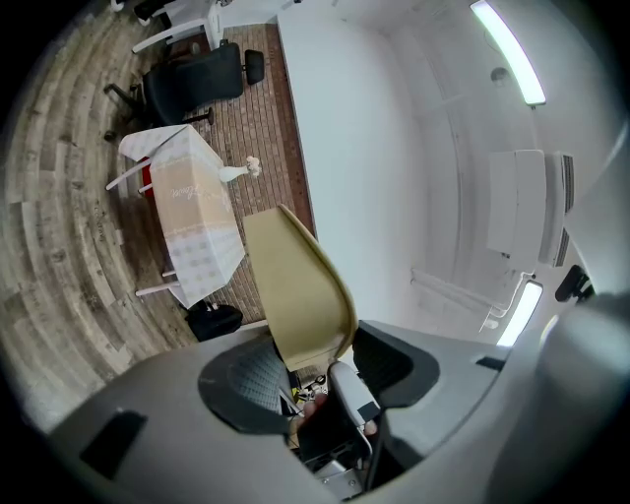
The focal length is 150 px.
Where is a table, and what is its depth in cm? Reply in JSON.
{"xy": [192, 212], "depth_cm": 55.2}
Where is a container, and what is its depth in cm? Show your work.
Location: (296, 290)
Edge pixels: (261, 302), (339, 276)
Span in pixels = √((339 - 261)² + (302 - 276)²) = 82 px
Real span ≈ 5.0 cm
Depth = focal length × real span / span in pixels = 150 × 5.0 / 82 = 9.1 cm
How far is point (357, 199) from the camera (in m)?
1.45
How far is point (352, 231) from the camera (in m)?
1.52
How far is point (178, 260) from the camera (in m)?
0.57
